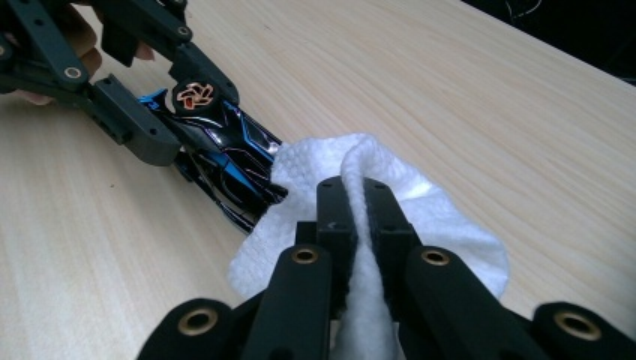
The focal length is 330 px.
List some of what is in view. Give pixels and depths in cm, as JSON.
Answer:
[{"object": "white wipe", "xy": [450, 225], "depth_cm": 10.1}]

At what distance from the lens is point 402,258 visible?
73 millimetres

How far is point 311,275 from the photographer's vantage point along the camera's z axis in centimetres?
6.2

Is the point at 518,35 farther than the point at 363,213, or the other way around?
the point at 518,35

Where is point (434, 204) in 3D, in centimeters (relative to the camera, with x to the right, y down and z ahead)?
(4.2, 0.9, 11.6)

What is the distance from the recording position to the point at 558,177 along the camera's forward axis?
0.753ft

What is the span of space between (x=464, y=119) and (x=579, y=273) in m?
0.133

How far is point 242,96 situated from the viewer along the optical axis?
0.840 feet

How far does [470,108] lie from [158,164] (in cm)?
24.1

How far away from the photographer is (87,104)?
13.6 centimetres

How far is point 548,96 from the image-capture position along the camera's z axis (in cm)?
29.4

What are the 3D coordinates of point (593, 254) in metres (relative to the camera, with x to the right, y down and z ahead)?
(0.164, 0.044, 0.192)

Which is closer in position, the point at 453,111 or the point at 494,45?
the point at 453,111

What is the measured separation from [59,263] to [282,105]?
16.9cm

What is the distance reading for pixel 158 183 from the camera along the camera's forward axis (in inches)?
7.79

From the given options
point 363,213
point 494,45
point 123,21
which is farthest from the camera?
point 494,45

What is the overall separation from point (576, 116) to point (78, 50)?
37.1 cm

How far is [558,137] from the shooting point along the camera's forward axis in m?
0.258
